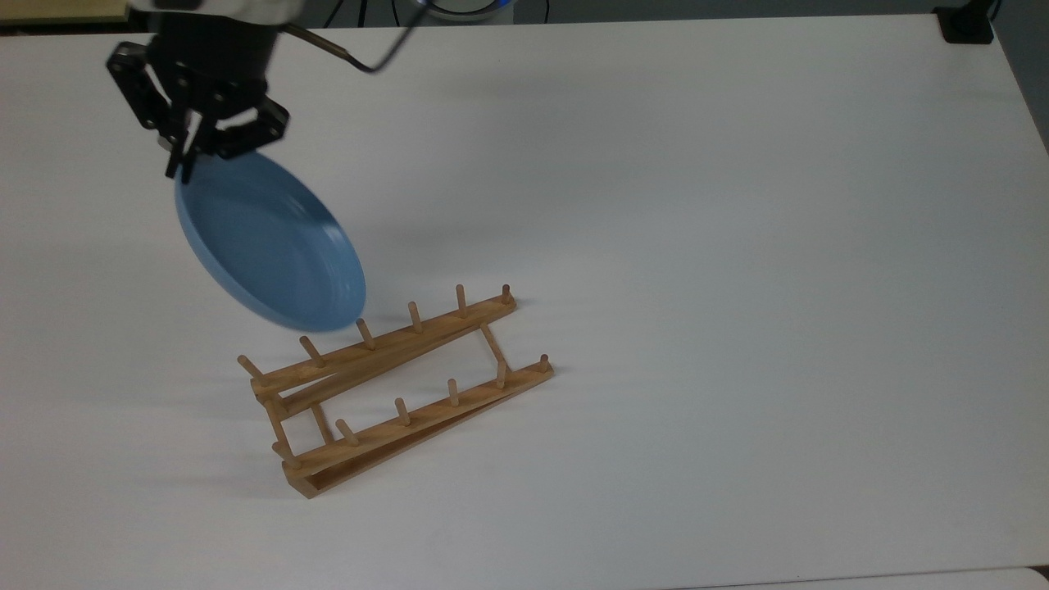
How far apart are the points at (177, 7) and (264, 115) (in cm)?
13.0
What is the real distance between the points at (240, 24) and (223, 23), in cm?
1.1
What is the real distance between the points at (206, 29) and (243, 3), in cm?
3.8
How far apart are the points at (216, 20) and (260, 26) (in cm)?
2.9
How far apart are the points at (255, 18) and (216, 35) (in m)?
0.031
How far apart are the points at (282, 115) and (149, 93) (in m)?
0.098
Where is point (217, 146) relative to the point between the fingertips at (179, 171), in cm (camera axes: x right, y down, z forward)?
4.3, -1.5, -2.7
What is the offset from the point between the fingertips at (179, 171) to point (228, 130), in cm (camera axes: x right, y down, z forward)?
4.9, -2.9, -2.0
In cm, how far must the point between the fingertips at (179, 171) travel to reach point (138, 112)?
6.7
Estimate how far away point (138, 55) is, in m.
0.517
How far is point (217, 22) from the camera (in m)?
0.467
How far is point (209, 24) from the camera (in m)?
0.465
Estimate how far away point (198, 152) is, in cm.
57.1
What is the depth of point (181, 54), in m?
0.484
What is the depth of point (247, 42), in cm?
48.2
